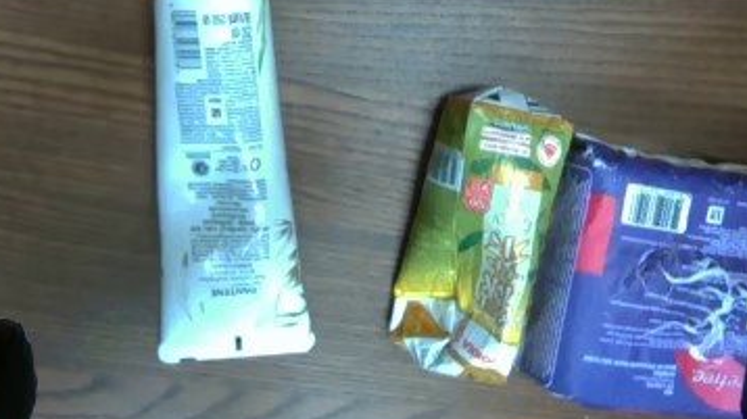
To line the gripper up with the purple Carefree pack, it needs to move 144 mm right.
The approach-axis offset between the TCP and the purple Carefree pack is 190 mm.
